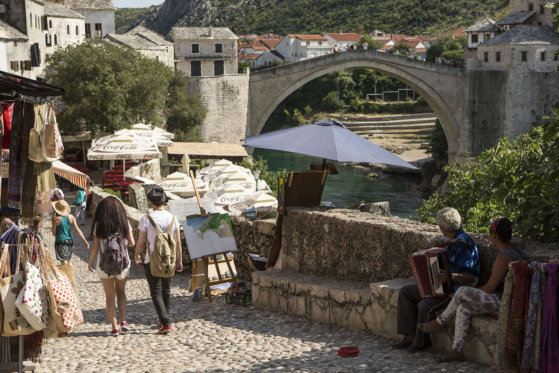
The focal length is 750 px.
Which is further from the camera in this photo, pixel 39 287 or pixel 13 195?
pixel 13 195

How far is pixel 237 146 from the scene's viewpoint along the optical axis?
28569mm

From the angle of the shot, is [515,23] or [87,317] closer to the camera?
[87,317]

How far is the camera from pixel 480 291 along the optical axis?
473 centimetres

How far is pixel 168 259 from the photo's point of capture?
6333mm

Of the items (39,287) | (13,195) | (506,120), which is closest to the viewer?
(39,287)

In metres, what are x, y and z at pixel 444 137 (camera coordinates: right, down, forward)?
(9.81, -2.93, 44.46)

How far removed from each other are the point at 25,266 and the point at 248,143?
14.5 ft

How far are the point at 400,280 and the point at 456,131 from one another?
121ft

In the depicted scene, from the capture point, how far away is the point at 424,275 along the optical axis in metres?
5.12

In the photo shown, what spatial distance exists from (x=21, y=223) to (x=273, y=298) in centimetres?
248

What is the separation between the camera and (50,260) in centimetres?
415

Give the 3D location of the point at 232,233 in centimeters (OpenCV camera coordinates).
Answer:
(-53, 53, 859)

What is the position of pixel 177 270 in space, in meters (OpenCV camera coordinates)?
(-0.90, 0.75, 6.68)

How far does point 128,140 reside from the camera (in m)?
17.8

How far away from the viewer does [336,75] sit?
2578 inches

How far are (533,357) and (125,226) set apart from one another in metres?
3.64

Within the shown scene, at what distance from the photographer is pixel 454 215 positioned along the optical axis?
511cm

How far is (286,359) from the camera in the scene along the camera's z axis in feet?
17.6

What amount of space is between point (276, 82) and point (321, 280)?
33.0 metres

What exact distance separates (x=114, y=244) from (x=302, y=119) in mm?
55277

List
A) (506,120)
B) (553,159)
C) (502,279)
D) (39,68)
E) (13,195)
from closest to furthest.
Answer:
(502,279) → (553,159) → (13,195) → (39,68) → (506,120)

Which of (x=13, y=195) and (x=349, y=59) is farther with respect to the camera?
(x=349, y=59)
